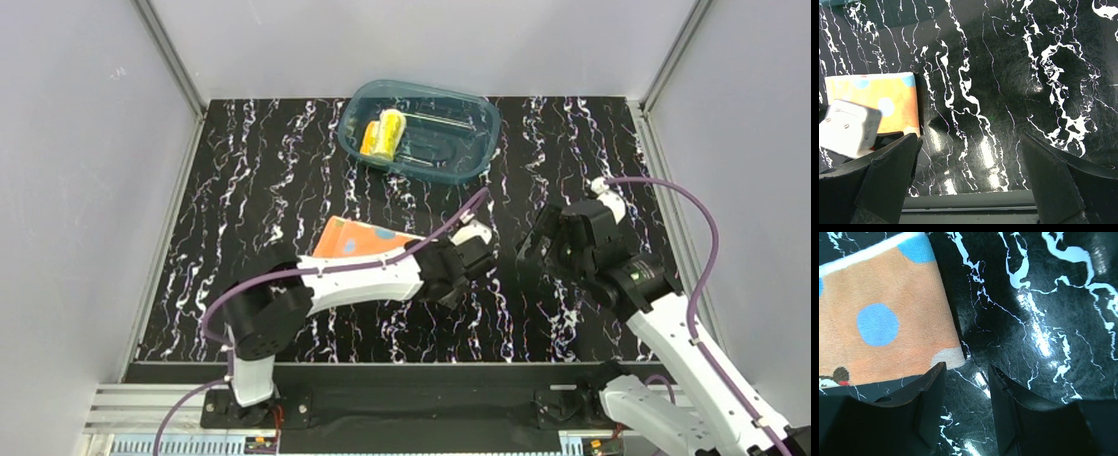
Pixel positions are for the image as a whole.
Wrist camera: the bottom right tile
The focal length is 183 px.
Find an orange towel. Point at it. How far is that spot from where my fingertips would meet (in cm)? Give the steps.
Where the fingertips would meet: at (966, 369), depth ~ 14.9 cm
Orange towel: at (888, 326), depth ~ 17.6 cm
Ahead = object depth - fingertip depth = 17.6 - 14.9 = 2.7 cm
Right of the fingertips ~ -7.6 cm
Down from the fingertips ~ -3.8 cm
Straight-line distance = sqrt(ahead**2 + right**2 + down**2) = sqrt(2.7**2 + (-7.6)**2 + (-3.8)**2) = 8.9 cm
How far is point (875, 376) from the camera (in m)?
0.193
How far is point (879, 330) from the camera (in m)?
0.179
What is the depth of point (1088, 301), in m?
0.159
